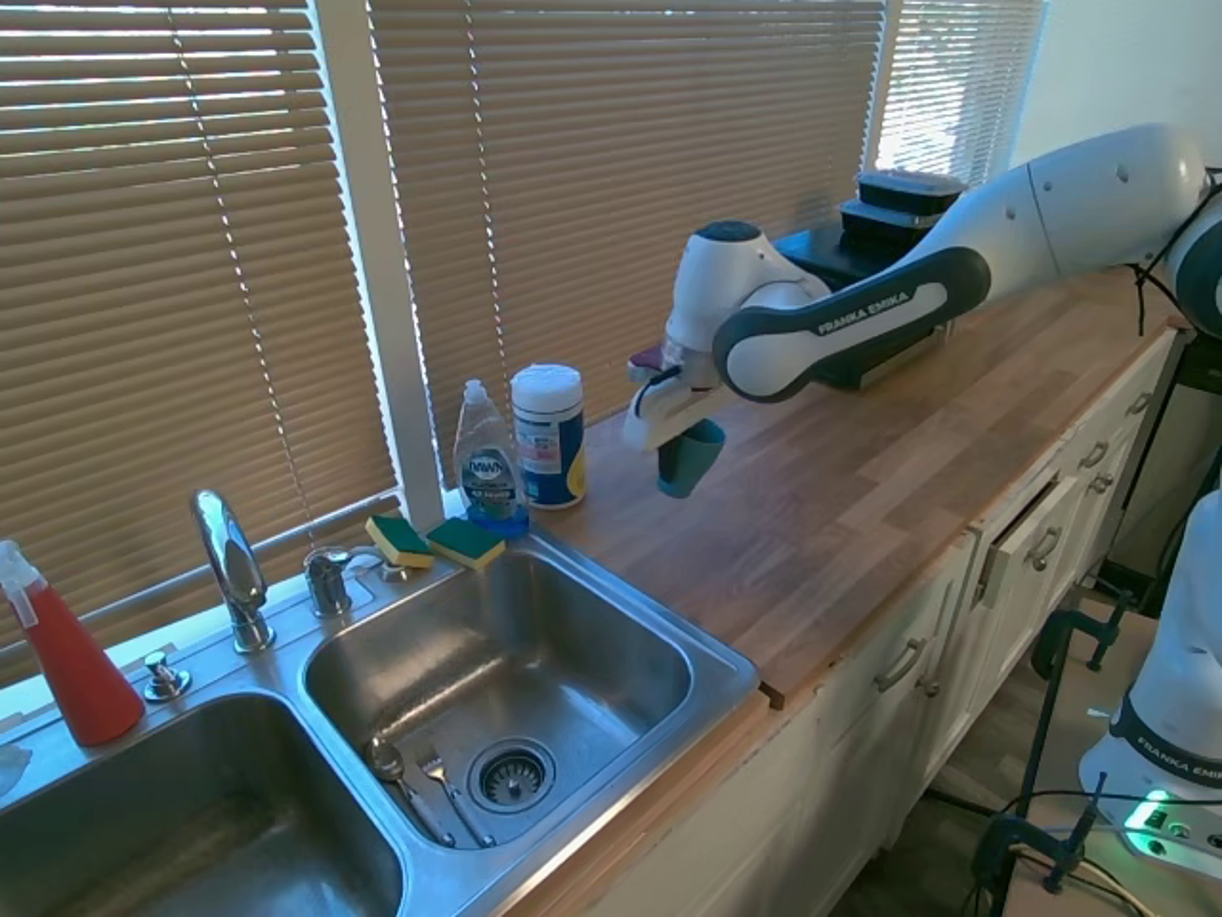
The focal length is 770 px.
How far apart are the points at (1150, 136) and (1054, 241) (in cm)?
9.7
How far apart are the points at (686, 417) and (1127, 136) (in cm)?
49.4
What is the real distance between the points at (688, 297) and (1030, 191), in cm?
32.4
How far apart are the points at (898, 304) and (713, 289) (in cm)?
19.7
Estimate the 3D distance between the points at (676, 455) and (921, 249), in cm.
40.3
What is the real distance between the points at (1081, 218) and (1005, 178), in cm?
7.5
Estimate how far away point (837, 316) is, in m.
0.69
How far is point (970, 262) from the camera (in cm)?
64.6
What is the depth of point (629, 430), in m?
0.88
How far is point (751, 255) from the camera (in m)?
0.79
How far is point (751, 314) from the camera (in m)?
0.73
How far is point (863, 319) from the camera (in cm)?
68.8
